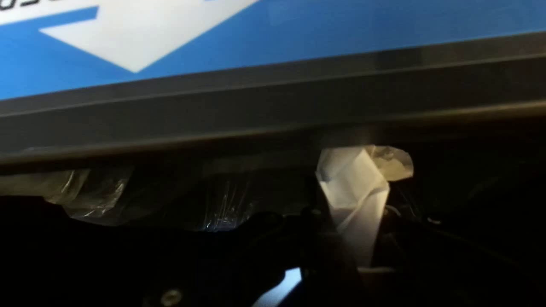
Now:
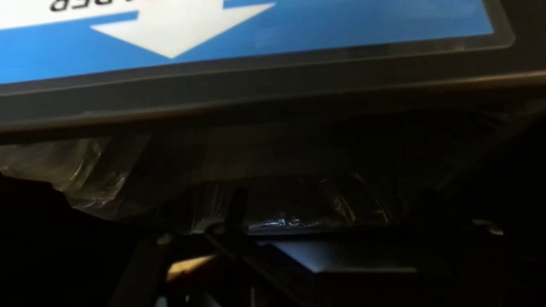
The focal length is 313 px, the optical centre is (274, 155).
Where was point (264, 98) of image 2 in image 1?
[259, 130]
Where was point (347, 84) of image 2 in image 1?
[376, 110]
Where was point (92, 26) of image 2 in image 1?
[42, 29]
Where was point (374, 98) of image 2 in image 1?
[416, 128]
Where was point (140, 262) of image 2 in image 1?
on the gripper
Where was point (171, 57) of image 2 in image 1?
[136, 71]
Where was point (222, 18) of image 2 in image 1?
[203, 14]
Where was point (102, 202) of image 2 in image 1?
[101, 210]
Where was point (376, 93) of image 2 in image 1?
[419, 121]
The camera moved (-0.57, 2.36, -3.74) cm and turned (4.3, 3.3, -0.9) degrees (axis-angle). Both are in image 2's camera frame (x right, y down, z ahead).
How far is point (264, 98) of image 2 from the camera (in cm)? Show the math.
Same point in image 1: (259, 130)
Lens distortion: small
Corrected for the turn = (259, 130) rotated by (-4.3, -3.3, 0.9) degrees = (241, 153)
Disparity in y = 153 - 98 = 55 px
Pixels from centre = 153 - 155 = -2 px
Depth = (focal length · move down - pixels from centre · move ahead) / disparity = (313 · 2.36 - (-2) · (-3.74)) / 55 = (738.68 - 7.48) / 55 = 731.2 / 55 = 13.3 cm
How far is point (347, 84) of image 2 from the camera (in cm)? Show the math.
Same point in image 1: (376, 110)
Lens distortion: small
Corrected for the turn = (376, 110) rotated by (-4.3, -3.3, 0.9) degrees = (356, 136)
Disparity in y = 136 - 84 = 52 px
Pixels from centre = 136 - 155 = -19 px
Depth = (focal length · move down - pixels from centre · move ahead) / disparity = (313 · 2.36 - (-19) · (-3.74)) / 52 = (738.68 - 71.06) / 52 = 667.62 / 52 = 12.8 cm
